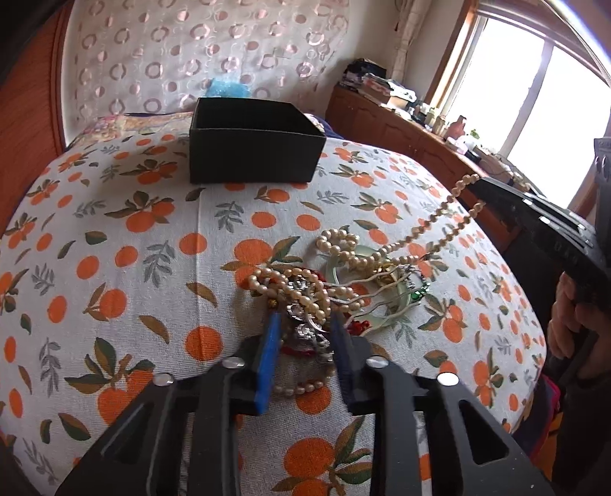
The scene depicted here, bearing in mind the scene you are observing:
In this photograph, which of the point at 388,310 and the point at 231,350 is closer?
the point at 231,350

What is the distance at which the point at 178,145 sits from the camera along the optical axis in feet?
0.777

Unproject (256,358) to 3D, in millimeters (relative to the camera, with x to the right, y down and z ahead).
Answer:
(-18, 36, 78)

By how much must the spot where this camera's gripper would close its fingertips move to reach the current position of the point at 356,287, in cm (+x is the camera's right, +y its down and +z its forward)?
(3.9, -1.4, 4.0)

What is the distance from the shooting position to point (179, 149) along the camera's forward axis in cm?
23.1

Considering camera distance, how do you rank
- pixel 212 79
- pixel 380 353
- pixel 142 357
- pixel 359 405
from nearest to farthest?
1. pixel 359 405
2. pixel 142 357
3. pixel 380 353
4. pixel 212 79

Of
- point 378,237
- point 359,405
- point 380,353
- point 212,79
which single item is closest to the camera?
point 359,405

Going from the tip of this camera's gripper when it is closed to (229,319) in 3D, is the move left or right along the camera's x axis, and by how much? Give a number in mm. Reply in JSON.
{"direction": "left", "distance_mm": 44}

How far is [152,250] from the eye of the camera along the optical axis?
0.464ft

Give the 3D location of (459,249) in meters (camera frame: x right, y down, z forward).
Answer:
(0.199, -0.013, 0.256)

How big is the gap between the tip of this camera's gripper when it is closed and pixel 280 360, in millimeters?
26

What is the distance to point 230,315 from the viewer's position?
0.131m

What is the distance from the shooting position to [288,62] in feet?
4.746

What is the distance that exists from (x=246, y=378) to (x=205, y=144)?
0.179m

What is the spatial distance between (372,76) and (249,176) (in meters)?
1.859

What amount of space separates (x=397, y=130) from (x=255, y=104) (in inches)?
57.91

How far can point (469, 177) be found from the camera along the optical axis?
150 millimetres

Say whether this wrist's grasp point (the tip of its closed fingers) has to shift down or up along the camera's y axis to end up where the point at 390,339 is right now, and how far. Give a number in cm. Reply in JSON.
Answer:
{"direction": "down", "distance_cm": 2.1}

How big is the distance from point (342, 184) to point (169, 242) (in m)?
0.197

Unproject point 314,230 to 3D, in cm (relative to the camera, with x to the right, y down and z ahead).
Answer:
(0.8, -2.5, 19.8)

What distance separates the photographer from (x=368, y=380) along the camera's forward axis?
0.233 ft

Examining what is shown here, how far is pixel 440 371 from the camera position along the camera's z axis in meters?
0.141

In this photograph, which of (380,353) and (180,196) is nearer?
(380,353)

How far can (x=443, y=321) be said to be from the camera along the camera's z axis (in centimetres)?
17.2

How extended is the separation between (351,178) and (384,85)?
1.636m

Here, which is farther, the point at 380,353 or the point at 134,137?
the point at 134,137

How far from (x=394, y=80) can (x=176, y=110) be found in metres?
1.852
